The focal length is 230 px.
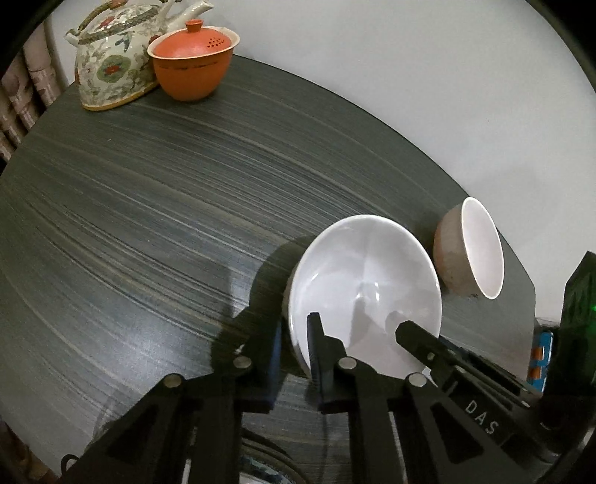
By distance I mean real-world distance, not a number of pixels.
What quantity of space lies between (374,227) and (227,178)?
11.9 cm

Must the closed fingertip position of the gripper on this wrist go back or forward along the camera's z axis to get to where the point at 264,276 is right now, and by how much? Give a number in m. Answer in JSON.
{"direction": "forward", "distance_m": 0.034}

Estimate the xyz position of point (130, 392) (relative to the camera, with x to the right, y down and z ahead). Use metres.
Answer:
(-0.118, 0.099, 0.110)

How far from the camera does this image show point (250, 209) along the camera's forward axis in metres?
0.173

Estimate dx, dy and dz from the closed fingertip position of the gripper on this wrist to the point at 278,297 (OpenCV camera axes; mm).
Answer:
(-11, -4, 33)

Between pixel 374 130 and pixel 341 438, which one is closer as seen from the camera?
pixel 341 438

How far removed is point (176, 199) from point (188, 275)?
6.0 cm

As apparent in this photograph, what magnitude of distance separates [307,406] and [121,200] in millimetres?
217

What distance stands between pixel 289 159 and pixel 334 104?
12.6cm

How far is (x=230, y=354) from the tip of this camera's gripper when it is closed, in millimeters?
57

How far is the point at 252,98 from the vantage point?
0.205 metres

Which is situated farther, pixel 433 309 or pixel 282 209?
pixel 282 209

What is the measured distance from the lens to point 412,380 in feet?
0.204

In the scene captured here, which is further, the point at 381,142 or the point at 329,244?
the point at 381,142

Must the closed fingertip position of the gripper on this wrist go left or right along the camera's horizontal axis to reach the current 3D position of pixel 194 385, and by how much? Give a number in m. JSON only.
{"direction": "left", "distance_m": 0.035}

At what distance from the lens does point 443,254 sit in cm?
19.3

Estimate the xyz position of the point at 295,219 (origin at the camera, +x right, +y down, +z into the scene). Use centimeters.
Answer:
(0.1, -2.9, 18.3)

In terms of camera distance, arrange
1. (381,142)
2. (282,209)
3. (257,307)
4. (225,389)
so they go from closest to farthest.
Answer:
(225,389), (257,307), (282,209), (381,142)

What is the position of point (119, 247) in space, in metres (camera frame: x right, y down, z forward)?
(-0.130, -0.006, 0.133)

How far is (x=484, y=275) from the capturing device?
0.206 meters

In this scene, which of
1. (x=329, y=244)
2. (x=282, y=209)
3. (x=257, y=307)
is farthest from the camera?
(x=282, y=209)

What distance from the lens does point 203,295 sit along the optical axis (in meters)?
0.147

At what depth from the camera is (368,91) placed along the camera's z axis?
0.231 m

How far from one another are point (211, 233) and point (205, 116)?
123 millimetres

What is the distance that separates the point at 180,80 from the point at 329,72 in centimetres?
18.5

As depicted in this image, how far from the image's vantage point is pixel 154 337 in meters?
0.128

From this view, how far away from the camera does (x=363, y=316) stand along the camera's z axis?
165 millimetres
